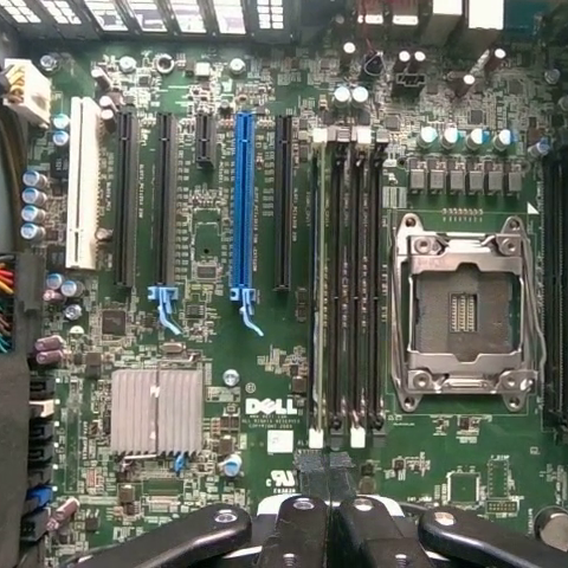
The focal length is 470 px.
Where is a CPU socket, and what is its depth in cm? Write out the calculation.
Pixel: (463, 295)
Opposite edges: (464, 233), (464, 394)
Span in the image = 394 - 233 = 161 px
Real span ≈ 8.5 cm
Depth = focal length × real span / span in the image = 470 × 8.5 / 161 = 24.8 cm
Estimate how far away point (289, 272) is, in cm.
24.3
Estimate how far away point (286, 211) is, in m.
0.245
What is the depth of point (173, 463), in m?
0.243
